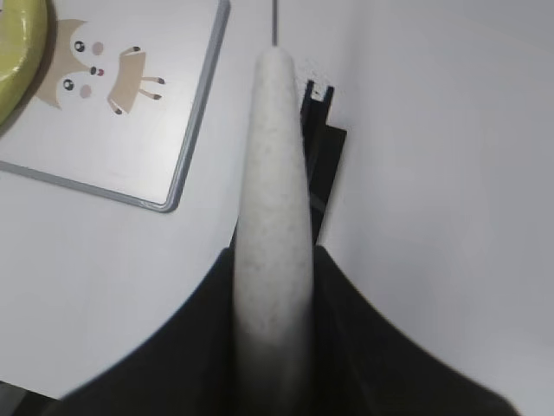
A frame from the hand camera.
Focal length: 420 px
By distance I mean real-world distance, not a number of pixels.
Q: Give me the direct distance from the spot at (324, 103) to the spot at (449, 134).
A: 7.1 inches.
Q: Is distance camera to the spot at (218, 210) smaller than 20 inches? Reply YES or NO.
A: YES.
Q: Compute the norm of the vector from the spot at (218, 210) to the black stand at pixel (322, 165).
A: 4.3 inches.
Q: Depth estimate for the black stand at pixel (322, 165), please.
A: 16.2 inches.
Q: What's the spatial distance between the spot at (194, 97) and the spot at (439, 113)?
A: 9.4 inches.
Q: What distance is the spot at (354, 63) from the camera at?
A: 16.6 inches.
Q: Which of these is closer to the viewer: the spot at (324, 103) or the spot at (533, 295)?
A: The spot at (324, 103).
